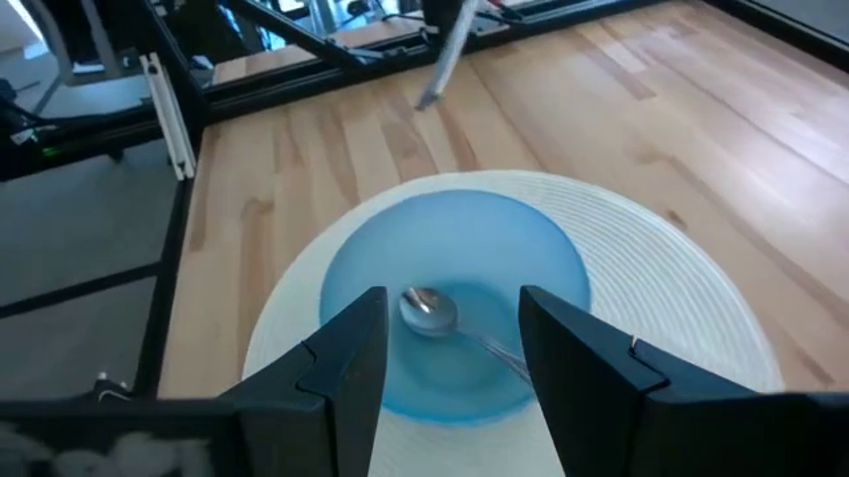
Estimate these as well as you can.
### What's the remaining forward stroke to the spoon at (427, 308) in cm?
19.1 cm

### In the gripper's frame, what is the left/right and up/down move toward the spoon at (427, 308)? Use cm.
left: 0.7 cm, then down: 11.0 cm

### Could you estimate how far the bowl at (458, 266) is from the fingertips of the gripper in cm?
23.9 cm

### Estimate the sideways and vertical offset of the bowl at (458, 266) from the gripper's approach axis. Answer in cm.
right: 1.8 cm, then down: 9.0 cm

